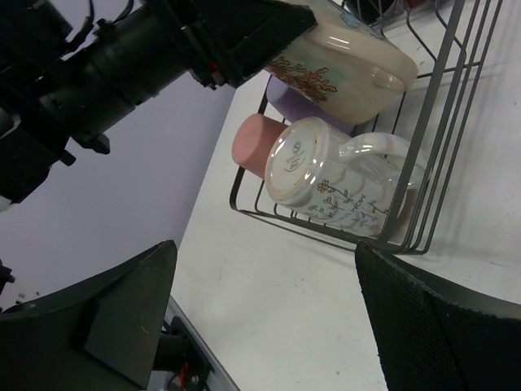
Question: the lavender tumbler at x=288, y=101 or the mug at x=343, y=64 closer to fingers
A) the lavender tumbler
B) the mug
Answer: B

